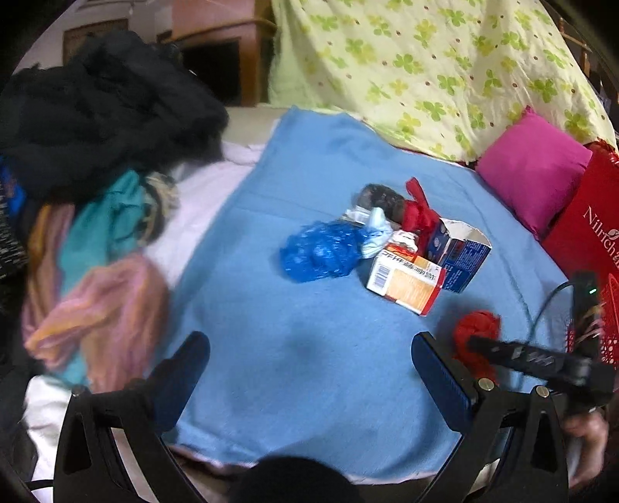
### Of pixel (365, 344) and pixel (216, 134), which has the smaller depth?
Between pixel (365, 344) and pixel (216, 134), the one closer to the camera is pixel (365, 344).

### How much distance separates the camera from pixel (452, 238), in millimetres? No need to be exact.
From the viewpoint of this photo, pixel (452, 238) is 234 mm away.

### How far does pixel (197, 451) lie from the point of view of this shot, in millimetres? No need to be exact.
The z-distance from the camera to pixel (197, 451) is 147 mm.

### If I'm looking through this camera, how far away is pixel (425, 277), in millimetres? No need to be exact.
Pixel (425, 277) is at a depth of 231 mm.

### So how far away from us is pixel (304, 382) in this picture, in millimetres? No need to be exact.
The distance from the camera to pixel (304, 382) comes out to 207 mm.

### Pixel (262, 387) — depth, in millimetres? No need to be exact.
The estimated depth of pixel (262, 387) from the camera is 201 mm.

